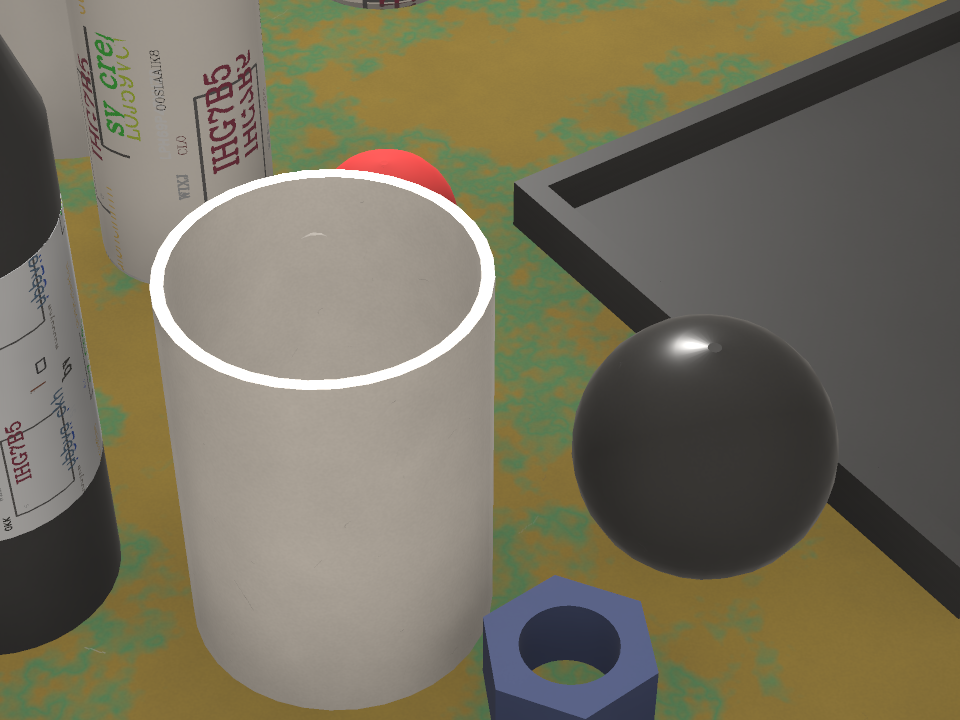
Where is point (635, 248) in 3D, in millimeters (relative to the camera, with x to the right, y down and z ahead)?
(47, -34, 620)

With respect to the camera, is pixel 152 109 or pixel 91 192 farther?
pixel 91 192

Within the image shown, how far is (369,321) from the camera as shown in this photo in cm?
50.5

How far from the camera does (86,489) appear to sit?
49.3 cm

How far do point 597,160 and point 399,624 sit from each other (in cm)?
20.5

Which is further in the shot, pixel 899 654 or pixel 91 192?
pixel 91 192

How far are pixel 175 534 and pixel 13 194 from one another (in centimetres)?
13.7

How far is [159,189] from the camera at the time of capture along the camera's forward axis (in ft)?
1.902

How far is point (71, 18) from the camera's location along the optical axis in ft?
1.832

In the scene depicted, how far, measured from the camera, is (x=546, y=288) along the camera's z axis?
2.004ft

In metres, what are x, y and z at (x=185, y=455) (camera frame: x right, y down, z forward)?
(-0.066, 0.022, 0.459)

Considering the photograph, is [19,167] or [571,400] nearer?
[19,167]

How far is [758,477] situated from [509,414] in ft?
0.349

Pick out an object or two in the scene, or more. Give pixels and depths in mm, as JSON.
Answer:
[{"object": "ball", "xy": [705, 446], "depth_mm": 480}, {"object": "mug", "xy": [332, 472], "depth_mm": 439}]

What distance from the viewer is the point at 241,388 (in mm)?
426

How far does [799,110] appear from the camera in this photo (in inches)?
26.52

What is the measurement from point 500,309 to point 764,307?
0.078m

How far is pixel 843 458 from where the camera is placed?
0.534m
